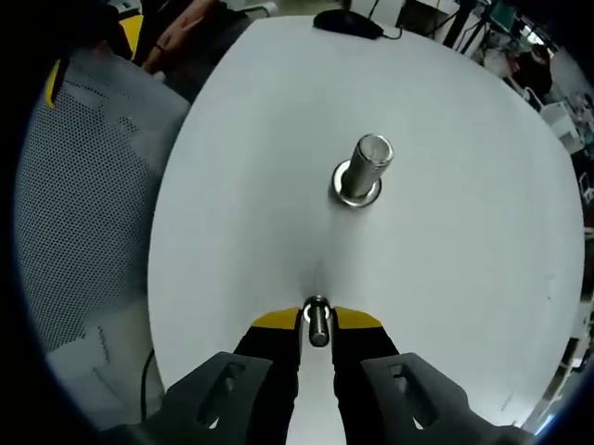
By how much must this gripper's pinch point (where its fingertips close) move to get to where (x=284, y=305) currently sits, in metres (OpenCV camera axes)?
(-0.029, 0.007, 0.011)

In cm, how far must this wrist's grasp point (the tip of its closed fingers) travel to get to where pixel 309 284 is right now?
2.0

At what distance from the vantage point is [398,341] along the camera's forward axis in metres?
0.130

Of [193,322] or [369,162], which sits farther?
[193,322]

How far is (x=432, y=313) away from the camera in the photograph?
0.132 metres

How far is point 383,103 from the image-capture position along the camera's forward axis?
166 mm

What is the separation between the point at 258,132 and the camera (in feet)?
0.535

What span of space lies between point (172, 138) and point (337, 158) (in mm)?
191

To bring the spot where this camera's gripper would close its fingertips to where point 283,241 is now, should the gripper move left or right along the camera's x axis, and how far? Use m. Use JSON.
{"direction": "left", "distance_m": 0.030}

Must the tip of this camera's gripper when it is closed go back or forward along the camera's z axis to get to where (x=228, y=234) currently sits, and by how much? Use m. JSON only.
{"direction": "forward", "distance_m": 0.021}

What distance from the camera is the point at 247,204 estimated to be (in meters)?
0.152

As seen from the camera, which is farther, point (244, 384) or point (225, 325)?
point (225, 325)

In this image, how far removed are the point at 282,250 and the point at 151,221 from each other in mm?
158

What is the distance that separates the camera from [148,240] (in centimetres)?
16.3

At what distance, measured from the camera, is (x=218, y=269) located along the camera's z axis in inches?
5.67

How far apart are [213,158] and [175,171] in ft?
0.150

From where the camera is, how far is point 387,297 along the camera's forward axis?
137 millimetres

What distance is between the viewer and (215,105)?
0.173 metres

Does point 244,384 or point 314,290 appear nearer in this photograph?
point 244,384

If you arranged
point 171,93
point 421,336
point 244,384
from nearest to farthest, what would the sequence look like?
point 244,384 < point 421,336 < point 171,93

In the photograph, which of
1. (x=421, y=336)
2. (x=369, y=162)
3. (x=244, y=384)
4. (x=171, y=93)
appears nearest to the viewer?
(x=244, y=384)

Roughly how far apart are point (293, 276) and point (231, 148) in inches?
4.90

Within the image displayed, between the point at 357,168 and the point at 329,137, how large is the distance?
77 millimetres

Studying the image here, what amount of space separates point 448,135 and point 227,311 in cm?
27.6

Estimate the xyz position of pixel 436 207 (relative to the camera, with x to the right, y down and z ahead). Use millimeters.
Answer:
(113, -14, 147)

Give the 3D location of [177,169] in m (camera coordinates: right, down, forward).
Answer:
(-0.131, -0.054, 0.161)

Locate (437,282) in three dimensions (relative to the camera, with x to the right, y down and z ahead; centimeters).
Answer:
(11.0, 5.1, 13.7)
